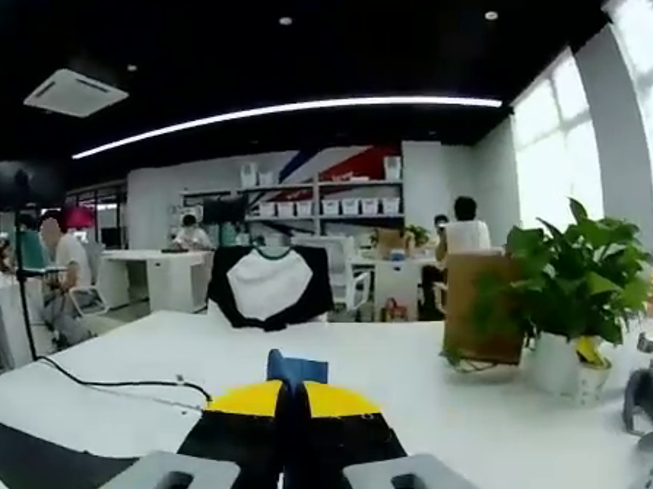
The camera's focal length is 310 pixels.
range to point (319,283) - 1082 millimeters
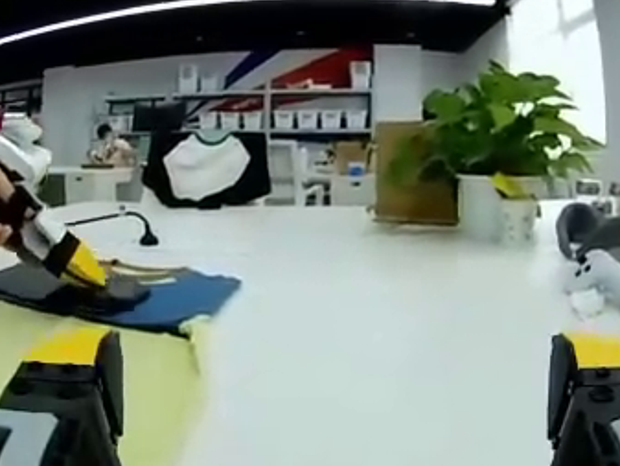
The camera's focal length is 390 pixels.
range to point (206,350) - 323 millimeters
